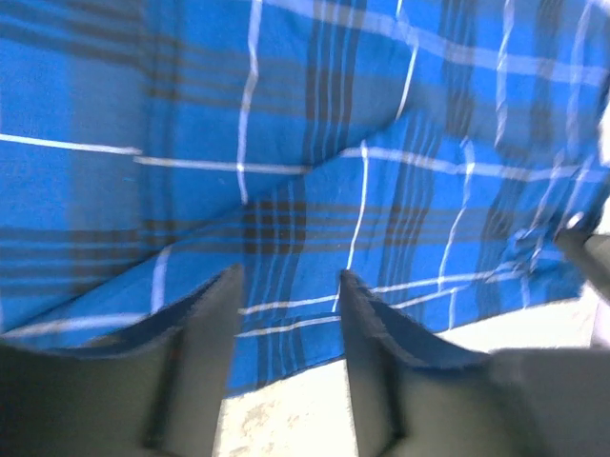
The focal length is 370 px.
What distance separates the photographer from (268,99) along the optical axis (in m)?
0.236

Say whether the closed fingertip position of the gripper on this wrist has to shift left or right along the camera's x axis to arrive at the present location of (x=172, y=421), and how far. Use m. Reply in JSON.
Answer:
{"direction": "left", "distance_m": 0.021}

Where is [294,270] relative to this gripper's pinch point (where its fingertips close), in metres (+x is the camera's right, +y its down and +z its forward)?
(0.000, 0.008, 0.092)

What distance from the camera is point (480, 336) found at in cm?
42.2

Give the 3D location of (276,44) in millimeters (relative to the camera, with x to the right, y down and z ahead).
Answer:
(-17, -117, 231)

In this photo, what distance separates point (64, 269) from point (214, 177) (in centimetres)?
9.6

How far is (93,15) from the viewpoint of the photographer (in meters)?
0.184

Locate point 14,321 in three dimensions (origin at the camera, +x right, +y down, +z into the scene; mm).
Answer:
(-148, 46, 189)

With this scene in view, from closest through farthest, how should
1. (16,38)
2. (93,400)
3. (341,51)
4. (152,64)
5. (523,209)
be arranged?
(93,400), (16,38), (152,64), (341,51), (523,209)

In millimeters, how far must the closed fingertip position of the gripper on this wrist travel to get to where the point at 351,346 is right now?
46

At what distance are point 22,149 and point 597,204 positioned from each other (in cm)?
53.2

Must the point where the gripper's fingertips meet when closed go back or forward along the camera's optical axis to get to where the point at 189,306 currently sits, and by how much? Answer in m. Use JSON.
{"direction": "back", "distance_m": 0.049}

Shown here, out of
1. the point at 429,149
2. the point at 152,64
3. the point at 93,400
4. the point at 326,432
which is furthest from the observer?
the point at 326,432

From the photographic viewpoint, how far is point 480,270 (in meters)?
0.369

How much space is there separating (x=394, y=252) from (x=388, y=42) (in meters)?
0.157

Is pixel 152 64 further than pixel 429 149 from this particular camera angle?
No

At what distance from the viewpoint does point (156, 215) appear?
215 millimetres

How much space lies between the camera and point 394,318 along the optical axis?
93 mm

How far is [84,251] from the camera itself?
19.9cm

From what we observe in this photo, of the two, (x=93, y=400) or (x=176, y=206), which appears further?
(x=176, y=206)

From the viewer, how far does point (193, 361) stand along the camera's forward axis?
8.9 cm

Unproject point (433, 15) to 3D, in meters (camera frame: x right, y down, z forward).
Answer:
(0.101, -0.167, 0.287)

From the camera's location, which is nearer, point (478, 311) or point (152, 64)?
point (152, 64)

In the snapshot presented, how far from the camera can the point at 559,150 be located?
38.7cm

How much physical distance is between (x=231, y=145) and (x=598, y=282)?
316mm

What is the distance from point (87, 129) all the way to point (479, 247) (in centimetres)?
33.3

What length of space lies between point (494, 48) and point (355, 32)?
6.06 inches
